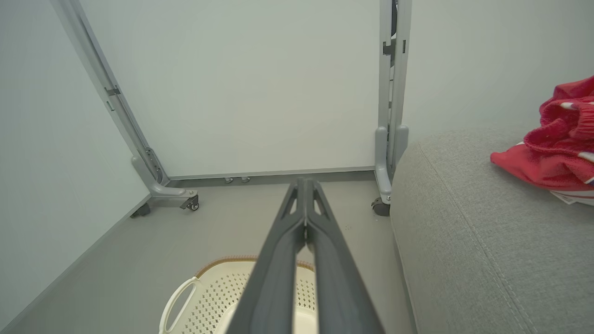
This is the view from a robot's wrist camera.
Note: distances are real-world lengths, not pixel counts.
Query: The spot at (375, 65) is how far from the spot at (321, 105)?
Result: 206 millimeters
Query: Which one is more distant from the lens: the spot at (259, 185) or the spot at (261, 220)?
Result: The spot at (259, 185)
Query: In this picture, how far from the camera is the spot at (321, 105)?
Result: 780 millimeters
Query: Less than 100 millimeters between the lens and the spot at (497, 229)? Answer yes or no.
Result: No
